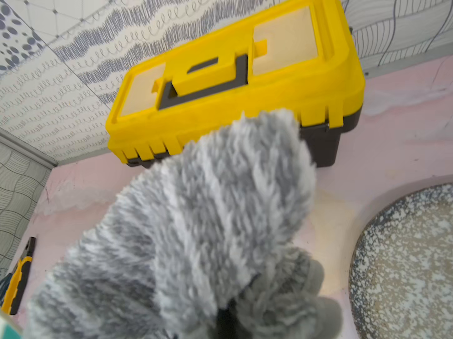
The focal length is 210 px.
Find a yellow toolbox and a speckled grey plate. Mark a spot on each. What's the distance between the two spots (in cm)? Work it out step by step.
Yellow toolbox: pixel (281, 60), depth ≈ 23.6 cm
Speckled grey plate: pixel (426, 278), depth ≈ 23.6 cm
Offset in the image plane ≈ 28.3 cm
Depth offset = 23.6 − 23.6 = 0.0 cm
Straight-line distance = √(offset in the image plane² + depth offset²) = √(28.3² + 0.0²) = 28.3 cm
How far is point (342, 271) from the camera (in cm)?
27.2
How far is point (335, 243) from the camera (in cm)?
29.0
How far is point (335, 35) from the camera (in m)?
0.214
